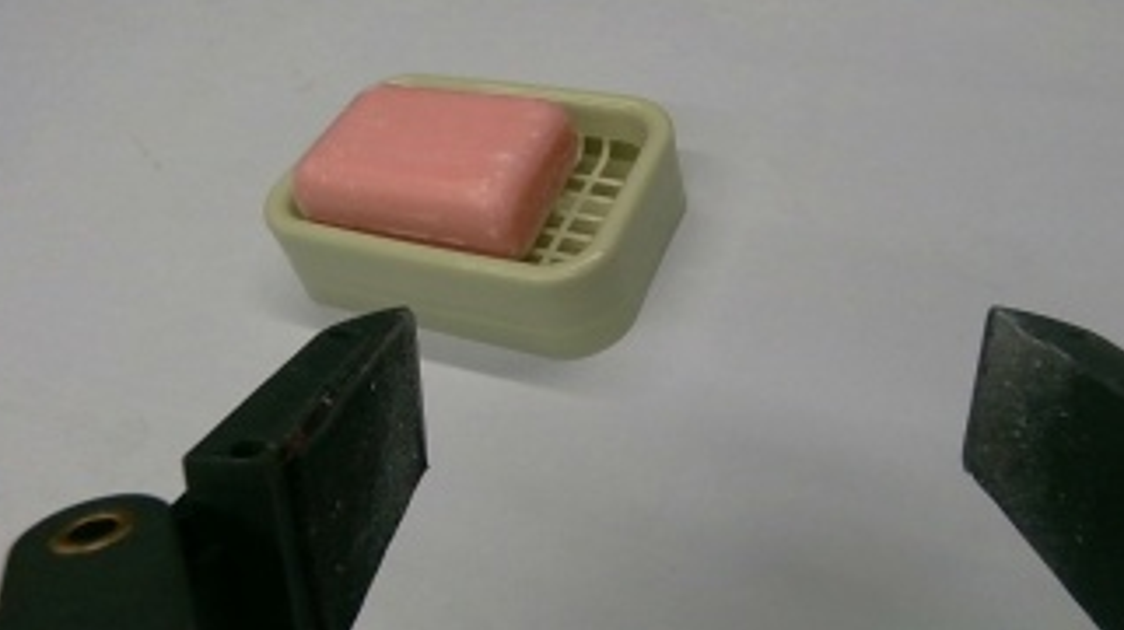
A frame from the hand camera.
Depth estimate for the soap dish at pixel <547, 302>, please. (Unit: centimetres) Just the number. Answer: 21.1
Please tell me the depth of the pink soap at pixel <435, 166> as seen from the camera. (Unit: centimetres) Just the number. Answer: 22.2
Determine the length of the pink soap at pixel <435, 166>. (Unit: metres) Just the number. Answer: 0.079
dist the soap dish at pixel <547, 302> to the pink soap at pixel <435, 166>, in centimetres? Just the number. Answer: 5.4
